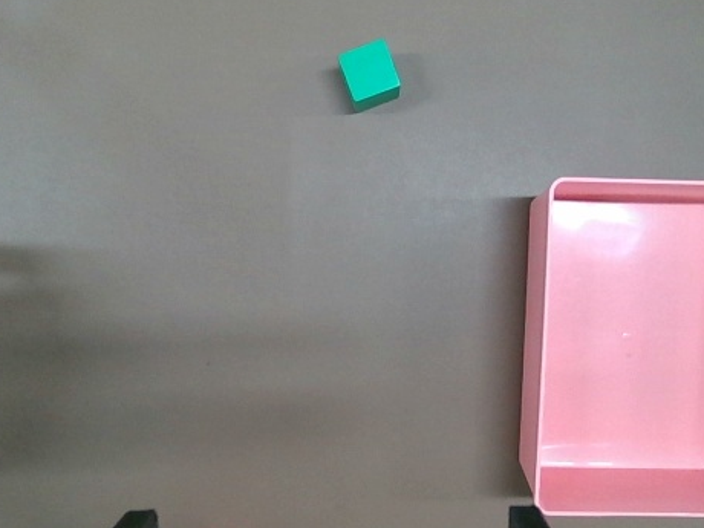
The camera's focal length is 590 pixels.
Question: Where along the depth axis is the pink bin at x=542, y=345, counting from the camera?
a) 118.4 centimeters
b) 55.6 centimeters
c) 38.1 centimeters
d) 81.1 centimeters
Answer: b

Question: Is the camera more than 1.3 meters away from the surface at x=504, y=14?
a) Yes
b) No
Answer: b

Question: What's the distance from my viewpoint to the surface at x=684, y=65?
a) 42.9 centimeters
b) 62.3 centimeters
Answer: b

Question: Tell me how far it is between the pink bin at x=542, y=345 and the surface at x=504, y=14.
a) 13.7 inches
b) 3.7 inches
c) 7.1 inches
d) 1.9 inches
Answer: a

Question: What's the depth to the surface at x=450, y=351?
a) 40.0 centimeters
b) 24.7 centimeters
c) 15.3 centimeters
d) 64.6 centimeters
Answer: d

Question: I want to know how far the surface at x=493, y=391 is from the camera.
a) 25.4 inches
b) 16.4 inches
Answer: a

